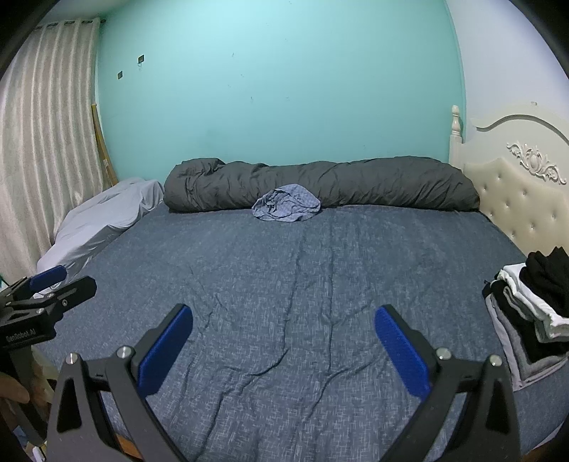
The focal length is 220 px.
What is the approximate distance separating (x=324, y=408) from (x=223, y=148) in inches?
56.76

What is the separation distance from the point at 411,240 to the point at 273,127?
3.300 ft

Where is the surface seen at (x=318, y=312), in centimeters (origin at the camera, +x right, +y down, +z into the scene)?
(8.8, 17.7, 52.4)

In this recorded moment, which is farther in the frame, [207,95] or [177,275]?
[207,95]

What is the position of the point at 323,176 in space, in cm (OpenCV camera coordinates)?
(19.4, -32.8, 103.6)

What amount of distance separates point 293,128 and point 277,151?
0.18 meters

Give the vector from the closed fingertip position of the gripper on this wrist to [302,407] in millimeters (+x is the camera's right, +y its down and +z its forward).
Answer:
(35, 277, 196)

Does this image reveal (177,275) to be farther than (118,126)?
No

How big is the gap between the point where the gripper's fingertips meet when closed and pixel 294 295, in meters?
0.47

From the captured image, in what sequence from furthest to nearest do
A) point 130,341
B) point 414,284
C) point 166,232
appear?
point 166,232, point 414,284, point 130,341

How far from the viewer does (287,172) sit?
1.10 meters

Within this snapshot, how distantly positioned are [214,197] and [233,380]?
0.88 m

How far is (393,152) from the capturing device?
1.15 metres

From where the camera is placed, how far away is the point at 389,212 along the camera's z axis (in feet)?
3.01

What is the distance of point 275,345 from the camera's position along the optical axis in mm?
459

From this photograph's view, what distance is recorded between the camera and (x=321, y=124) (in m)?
1.15

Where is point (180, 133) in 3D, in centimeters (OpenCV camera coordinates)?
(-73.9, -77.6, 128.4)

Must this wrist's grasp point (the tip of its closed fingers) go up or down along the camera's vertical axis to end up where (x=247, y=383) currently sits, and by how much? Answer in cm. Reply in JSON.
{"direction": "down", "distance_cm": 25.6}

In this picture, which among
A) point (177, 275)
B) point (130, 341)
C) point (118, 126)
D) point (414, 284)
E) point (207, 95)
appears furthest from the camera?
point (118, 126)

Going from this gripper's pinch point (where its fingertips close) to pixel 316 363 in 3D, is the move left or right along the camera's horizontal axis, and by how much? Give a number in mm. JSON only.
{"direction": "right", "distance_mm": 69}

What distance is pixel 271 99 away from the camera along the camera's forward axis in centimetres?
110.9

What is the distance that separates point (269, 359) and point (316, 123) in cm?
122.6

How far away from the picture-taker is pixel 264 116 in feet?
3.83

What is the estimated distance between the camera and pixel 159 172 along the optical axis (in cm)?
145.8

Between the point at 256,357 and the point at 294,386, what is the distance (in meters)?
0.11

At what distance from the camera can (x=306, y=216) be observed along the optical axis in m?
0.95

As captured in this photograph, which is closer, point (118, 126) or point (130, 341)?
point (130, 341)
